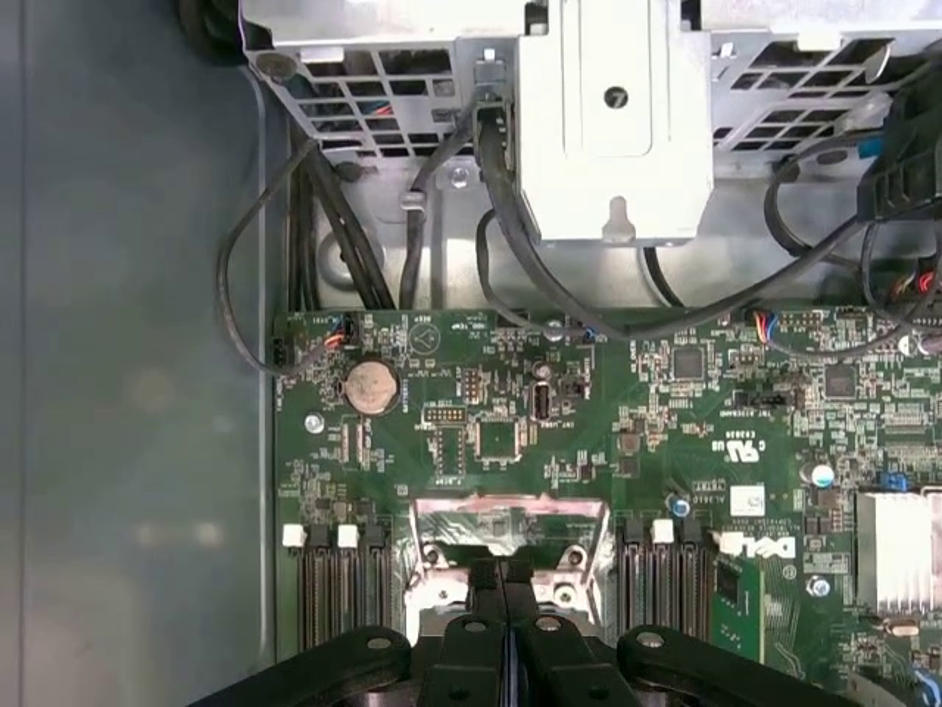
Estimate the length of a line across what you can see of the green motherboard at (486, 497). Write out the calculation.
Actual span ≈ 22.5 cm
Edges: (277, 494), (856, 504)
Apparent span = sqrt((856 - 277)^2 + (504 - 494)^2) = 579 px
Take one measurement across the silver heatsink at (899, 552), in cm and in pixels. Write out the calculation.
Actual span ≈ 4.5 cm
Edges: (899, 494), (899, 613)
Apparent span = 613 - 494 = 119 px
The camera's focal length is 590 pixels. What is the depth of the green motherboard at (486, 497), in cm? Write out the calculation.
Depth = focal length * actual span / apparent span = 590 * 22.5 / 579 = 22.9 cm
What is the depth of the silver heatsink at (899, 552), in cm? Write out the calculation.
Depth = focal length * actual span / apparent span = 590 * 4.5 / 119 = 22.3 cm
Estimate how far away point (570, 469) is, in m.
0.227
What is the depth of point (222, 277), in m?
0.190
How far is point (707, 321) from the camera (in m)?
0.218
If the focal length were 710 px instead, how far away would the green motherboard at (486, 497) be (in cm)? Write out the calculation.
Depth = focal length * actual span / apparent span = 710 * 22.5 / 579 = 27.6 cm
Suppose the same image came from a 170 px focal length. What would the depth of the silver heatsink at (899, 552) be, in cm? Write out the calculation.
Depth = focal length * actual span / apparent span = 170 * 4.5 / 119 = 6.4 cm
